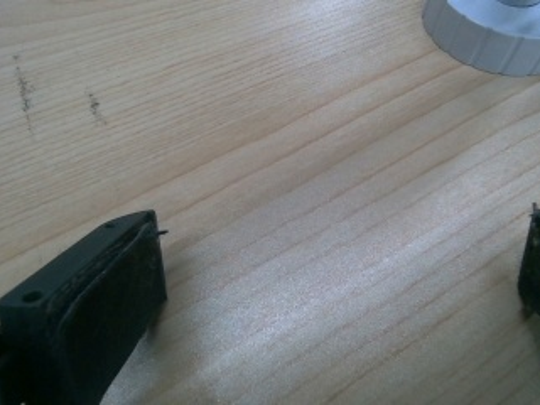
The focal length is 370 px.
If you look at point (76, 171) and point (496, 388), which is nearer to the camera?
point (496, 388)

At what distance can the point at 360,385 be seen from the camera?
84mm

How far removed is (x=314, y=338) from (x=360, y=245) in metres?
0.027

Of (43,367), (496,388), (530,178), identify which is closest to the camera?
(43,367)

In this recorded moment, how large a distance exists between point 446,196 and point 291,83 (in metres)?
0.064

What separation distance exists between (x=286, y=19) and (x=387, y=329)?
11.9cm

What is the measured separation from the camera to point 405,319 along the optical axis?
8.9 cm

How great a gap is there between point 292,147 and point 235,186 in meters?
0.022

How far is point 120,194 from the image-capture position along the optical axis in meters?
0.113

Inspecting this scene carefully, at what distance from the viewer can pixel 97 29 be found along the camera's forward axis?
0.148m

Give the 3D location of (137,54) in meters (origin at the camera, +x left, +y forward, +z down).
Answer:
(0.049, 0.140, -0.055)

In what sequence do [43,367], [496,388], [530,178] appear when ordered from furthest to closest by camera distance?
[530,178], [496,388], [43,367]

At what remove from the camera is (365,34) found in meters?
0.136

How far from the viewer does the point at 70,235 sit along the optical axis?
0.109 metres

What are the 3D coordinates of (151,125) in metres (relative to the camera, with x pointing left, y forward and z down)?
(0.039, 0.124, -0.025)

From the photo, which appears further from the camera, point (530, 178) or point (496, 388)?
point (530, 178)

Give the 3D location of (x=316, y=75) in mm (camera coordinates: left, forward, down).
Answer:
(-17, 128, -45)

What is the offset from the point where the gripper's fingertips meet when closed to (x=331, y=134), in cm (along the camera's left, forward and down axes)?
(0.0, 0.4, -2.9)

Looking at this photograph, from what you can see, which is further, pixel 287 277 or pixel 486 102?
pixel 486 102

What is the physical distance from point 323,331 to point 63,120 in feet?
0.355

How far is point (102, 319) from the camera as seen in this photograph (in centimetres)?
6.5

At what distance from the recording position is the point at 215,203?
0.109m

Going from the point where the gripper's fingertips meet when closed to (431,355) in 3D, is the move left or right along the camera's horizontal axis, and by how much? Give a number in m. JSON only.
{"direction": "right", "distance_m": 0.019}

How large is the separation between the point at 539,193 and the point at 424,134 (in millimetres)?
38

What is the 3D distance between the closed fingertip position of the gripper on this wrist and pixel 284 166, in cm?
2.4

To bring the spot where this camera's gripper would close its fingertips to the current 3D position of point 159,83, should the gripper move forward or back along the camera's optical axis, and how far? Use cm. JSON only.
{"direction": "forward", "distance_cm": 2.0}

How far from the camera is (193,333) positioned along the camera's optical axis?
93 mm
